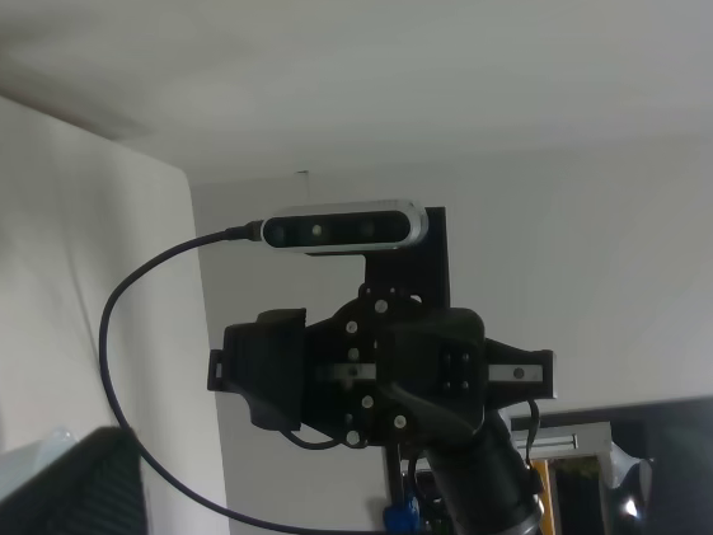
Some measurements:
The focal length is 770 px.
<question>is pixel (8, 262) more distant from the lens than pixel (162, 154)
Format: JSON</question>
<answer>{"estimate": false}</answer>
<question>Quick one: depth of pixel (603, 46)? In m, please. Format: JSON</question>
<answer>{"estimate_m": 0.533}</answer>
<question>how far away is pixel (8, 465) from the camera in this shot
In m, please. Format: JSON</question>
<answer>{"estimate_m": 0.384}</answer>
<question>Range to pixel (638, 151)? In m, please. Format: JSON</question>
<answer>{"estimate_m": 0.987}</answer>
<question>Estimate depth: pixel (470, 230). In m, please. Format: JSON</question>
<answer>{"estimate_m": 0.996}</answer>
